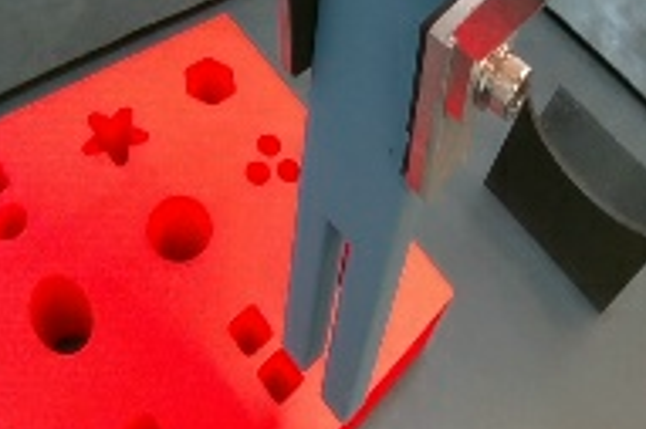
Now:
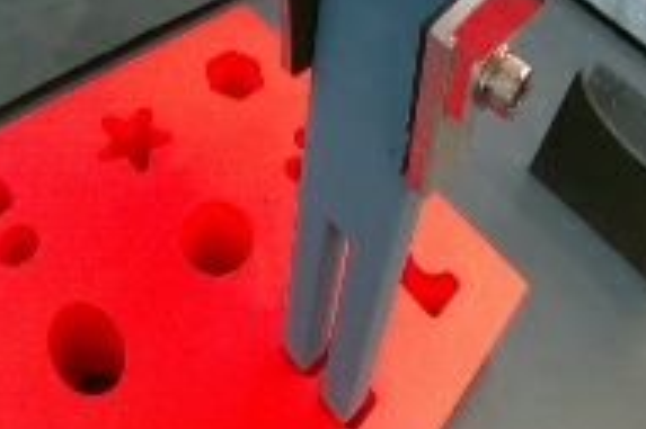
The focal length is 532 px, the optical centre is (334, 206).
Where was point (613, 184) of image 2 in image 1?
[555, 204]
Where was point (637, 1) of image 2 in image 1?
[611, 26]
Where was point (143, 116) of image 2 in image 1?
[125, 115]
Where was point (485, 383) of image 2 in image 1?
[416, 374]
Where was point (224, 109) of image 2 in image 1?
[198, 113]
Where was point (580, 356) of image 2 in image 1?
[507, 358]
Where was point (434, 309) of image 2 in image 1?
hidden
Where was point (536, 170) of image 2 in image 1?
[490, 184]
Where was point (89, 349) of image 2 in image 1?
[67, 314]
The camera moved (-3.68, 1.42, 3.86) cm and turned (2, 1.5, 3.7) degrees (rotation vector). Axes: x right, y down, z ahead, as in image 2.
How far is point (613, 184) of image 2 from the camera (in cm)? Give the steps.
In image 1: (555, 204)
Lens distortion: small
Without the rotation = (555, 204) rotated by (-2, -1.5, -3.7) degrees = (539, 209)
Shift in x = 539 − 613 = -74 px
Pixels from centre = 539 − 334 = 205 px
Depth = (focal length × move right − pixels from centre × move ahead) ÷ shift = (532 × (-3.68) − 205 × 3.86) ÷ (-74) = (-1957.76 − 791.3) ÷ (-74) = -2749.06 ÷ (-74) = 37.1 cm
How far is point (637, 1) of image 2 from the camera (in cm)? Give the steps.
In image 1: (611, 26)
Lens distortion: small, but non-square pixels can throw off triangulation
Depth ≈ 54.1 cm
